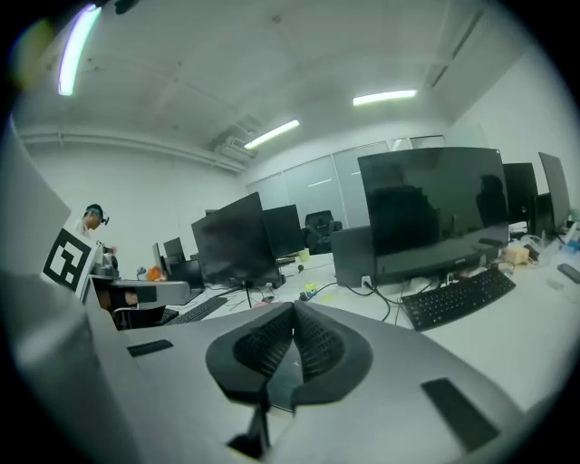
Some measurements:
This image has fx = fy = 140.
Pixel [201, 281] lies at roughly 89.3 cm from the camera.
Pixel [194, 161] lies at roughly 277.9 cm from the camera.
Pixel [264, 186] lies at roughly 365.5 cm from the camera.
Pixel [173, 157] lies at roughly 230.1 cm from the camera.
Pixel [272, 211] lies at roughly 106.5 cm from the camera.
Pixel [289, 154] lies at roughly 325.8 cm from the camera.
